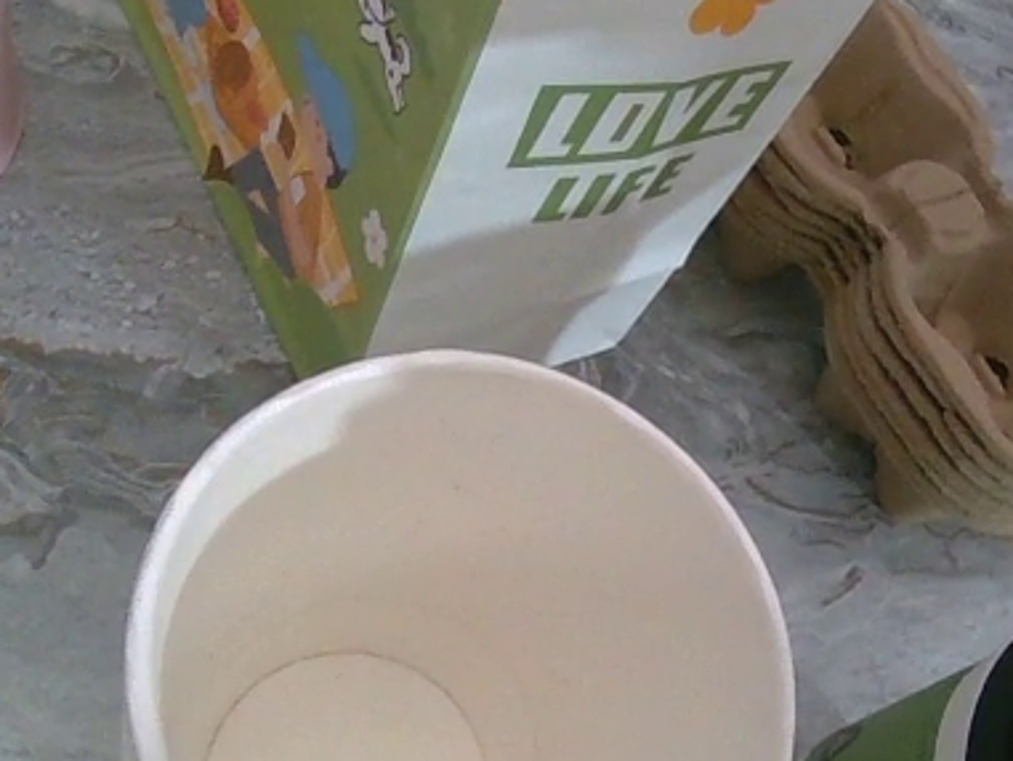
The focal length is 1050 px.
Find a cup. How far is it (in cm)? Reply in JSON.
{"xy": [458, 663], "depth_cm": 23.1}
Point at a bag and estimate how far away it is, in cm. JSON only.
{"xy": [477, 94], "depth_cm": 20.3}
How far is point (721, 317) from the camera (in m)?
0.394
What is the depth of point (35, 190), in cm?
31.2
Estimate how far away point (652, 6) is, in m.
0.202
